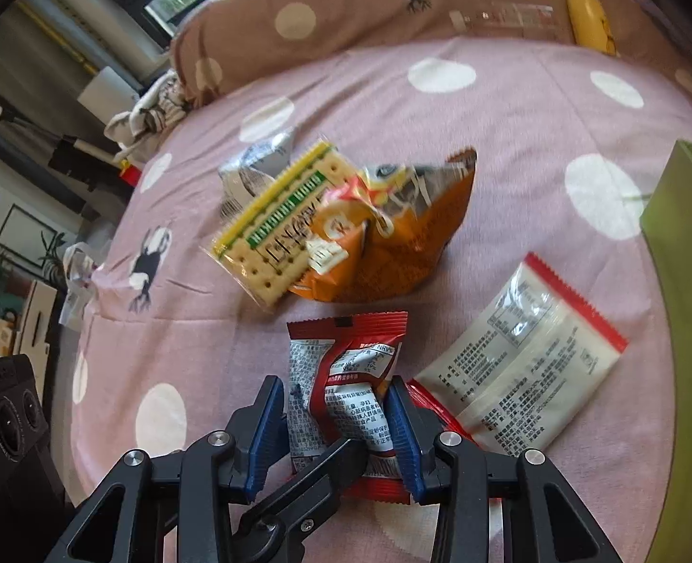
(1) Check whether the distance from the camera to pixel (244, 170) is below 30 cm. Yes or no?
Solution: yes
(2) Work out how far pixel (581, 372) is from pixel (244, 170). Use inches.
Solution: 8.9
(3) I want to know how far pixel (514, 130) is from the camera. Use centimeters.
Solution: 17.2
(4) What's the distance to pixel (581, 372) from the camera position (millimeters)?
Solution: 94
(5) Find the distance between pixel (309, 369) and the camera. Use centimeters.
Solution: 11.9
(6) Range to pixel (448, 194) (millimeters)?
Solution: 106
